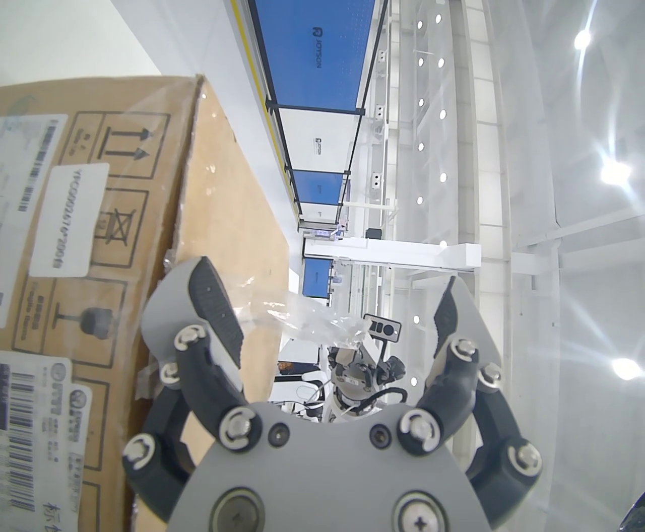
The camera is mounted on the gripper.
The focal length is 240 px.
nearer the camera, the spot at pixel 499,183 or the labelled box at pixel 100,201 = The labelled box at pixel 100,201
the spot at pixel 99,113 depth (from camera) = 0.10 m
the spot at pixel 466,177 behind the spot at pixel 293,93 (depth) = 2.75 m
